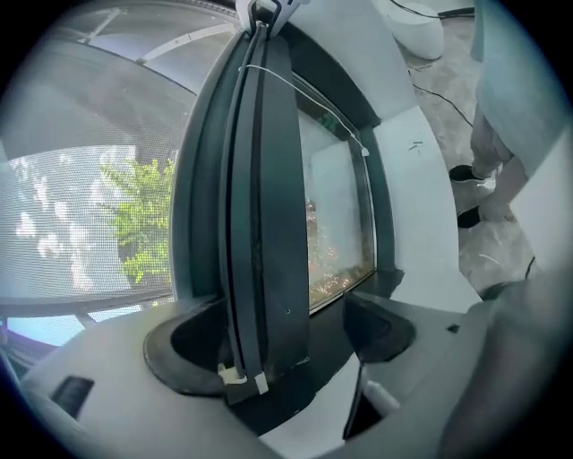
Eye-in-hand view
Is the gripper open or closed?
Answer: The gripper is open, with a gap between its two dark fingertips.
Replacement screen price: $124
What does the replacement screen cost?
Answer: $124
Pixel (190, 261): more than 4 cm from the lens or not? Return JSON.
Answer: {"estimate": true}
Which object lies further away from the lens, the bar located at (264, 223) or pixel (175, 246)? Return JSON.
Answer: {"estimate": "bar located at (264, 223)"}
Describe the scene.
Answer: A fisheye view shows a dark window frame set in a white wall, with a pale gripper reaching in from the bottom. On the left, green foliage shows through a fine mesh screen. On the right, part of a person wearing dark shoes is visible on a grey floor.
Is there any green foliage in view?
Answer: Yes, on the left.
